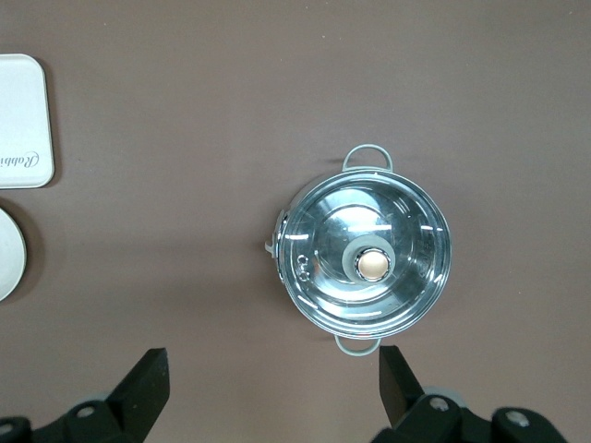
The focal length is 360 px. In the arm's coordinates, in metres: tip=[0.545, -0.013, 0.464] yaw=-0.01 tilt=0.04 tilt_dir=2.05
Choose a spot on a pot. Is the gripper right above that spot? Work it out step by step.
Pot: at (360, 246)
Going straight down, the gripper lands at: (292, 243)
Offset right in the image ≈ 0.089 m
Offset up in the image ≈ 0.003 m
Image right, in the arm's axes = (cos(yaw), sin(yaw)) = (cos(-0.01), sin(-0.01)) = (1.000, -0.010)
Image up, in the arm's axes = (-sin(yaw), cos(yaw)) = (0.010, 1.000)
Move = offset right × image right + offset up × image up = 0.089 × (1.000, -0.010) + 0.003 × (0.010, 1.000) = (0.089, 0.002) m
Target = tip + move = (0.545, -0.013) + (0.089, 0.002) = (0.634, -0.011) m
Distance to move = √(0.089² + 0.002²) = 0.089 m
Lined up (within 0.02 m)? 0.089 ≥ 0.02, so no
